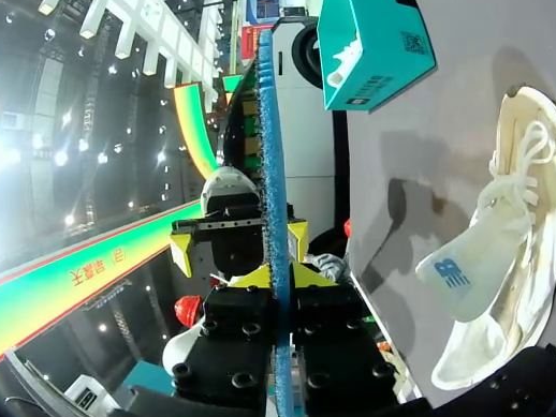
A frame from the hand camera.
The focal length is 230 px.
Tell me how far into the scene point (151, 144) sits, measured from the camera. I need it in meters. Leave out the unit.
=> 5.57
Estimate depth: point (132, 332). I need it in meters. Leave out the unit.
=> 4.60
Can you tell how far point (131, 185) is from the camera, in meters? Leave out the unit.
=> 5.06
